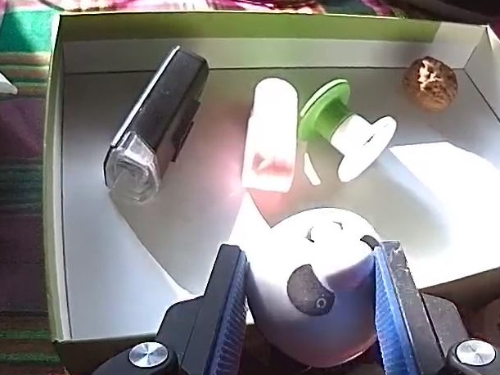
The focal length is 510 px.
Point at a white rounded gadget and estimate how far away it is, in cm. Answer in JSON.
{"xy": [310, 268], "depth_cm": 11.4}
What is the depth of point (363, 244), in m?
0.118
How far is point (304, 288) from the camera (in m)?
0.113
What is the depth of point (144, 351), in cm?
7.8
